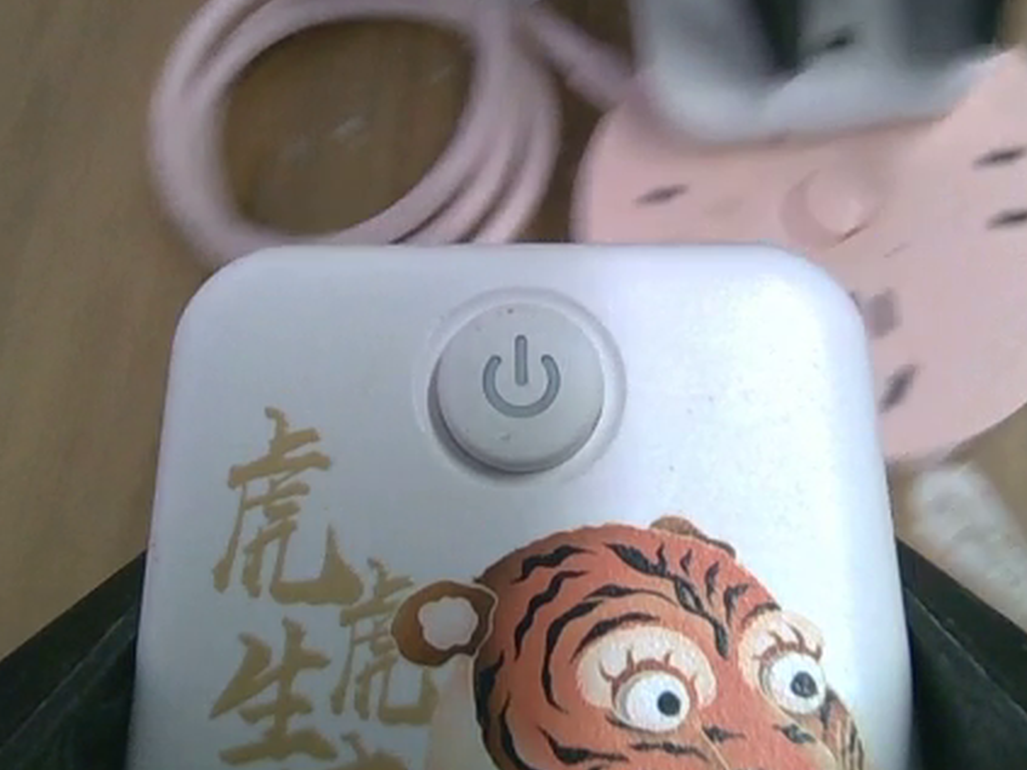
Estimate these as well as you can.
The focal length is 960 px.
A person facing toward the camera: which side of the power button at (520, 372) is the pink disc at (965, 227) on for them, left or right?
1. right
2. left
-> 2. left
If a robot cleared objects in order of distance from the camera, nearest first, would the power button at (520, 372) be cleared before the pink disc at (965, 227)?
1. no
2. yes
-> 2. yes
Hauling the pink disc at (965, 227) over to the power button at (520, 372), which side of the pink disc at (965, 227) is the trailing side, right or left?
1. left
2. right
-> 2. right
